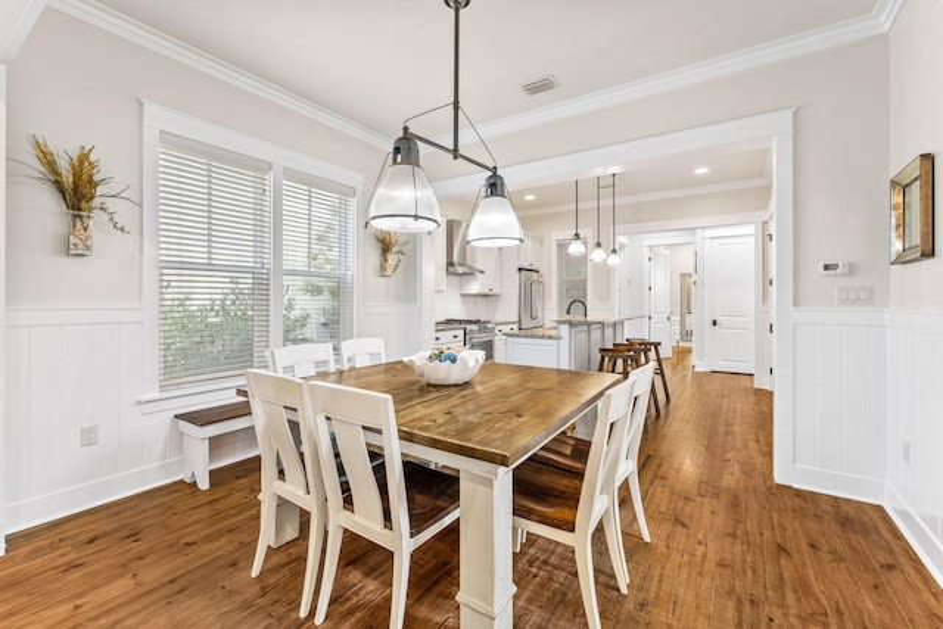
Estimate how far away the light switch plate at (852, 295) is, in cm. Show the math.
Opposite edges: (836, 295), (873, 295)
Physical size ≈ 21.7 cm
Size in pixels = 873 − 836 = 37 px
Focal length ≈ 430 px
Distance = focal length × physical size / size in pixels = 430 × 21.7 / 37 = 252.2 cm
